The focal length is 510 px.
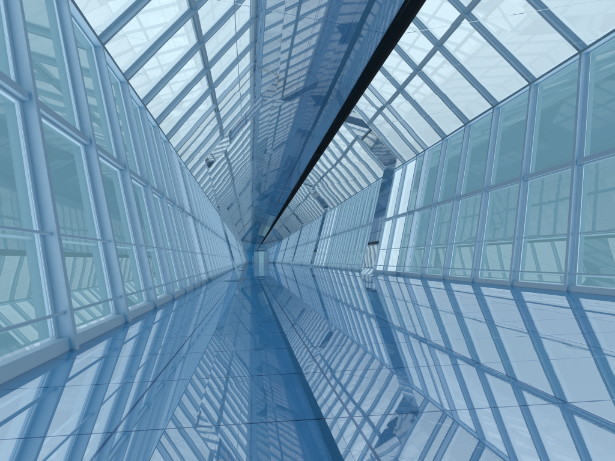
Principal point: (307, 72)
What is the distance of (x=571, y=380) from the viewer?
8.97 ft

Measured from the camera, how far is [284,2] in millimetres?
6703

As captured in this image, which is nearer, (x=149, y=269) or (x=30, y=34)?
(x=149, y=269)

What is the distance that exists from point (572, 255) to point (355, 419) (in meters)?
8.27

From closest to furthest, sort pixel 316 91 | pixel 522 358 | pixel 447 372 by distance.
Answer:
pixel 447 372
pixel 522 358
pixel 316 91

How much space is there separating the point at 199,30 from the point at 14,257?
21.9 meters

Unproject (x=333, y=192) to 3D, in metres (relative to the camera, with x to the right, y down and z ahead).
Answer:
(1.44, 6.62, 27.97)

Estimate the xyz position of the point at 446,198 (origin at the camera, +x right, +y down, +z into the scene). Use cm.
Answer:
(946, 859, 3459)

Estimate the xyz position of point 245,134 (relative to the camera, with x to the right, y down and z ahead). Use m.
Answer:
(-1.72, 1.75, 14.21)

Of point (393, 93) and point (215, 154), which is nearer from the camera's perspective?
point (393, 93)

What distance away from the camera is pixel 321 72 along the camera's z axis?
29.0 feet

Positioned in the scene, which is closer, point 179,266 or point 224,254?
point 179,266

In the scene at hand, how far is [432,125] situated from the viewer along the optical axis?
1468 centimetres

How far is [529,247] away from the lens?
3203 cm

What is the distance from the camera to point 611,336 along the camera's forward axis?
409 cm

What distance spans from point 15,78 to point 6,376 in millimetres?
2722

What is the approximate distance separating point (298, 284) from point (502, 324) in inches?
390

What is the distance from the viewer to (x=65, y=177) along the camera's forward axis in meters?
24.2

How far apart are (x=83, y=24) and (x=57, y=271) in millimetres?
5009

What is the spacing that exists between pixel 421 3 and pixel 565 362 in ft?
13.6

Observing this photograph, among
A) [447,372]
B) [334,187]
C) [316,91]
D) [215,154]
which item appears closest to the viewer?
[447,372]

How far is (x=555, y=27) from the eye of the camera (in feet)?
27.7

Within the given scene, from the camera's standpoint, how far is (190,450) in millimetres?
1893
